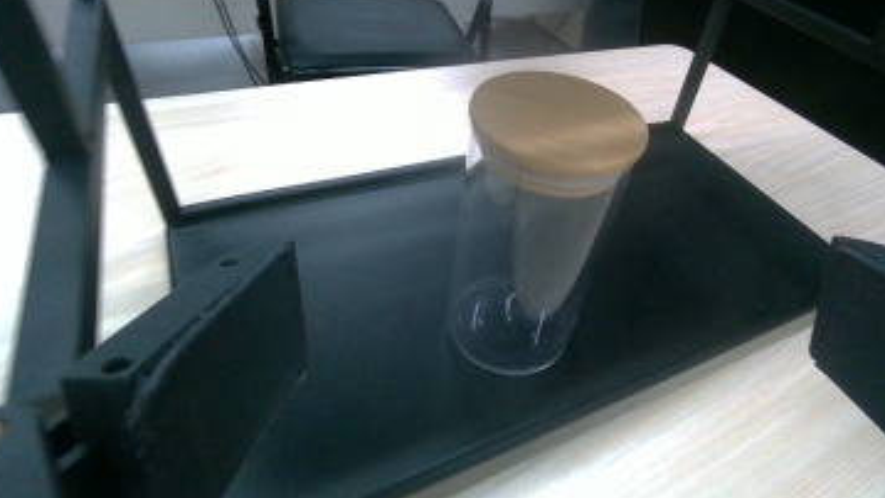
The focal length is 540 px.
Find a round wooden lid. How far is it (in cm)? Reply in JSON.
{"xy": [560, 131], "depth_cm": 19.1}
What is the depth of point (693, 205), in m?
0.39
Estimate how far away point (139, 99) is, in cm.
25.5
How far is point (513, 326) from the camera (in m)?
0.23
